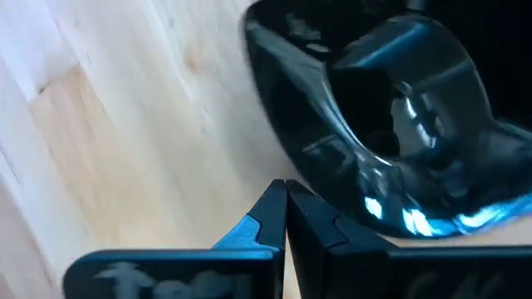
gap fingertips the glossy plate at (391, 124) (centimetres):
5
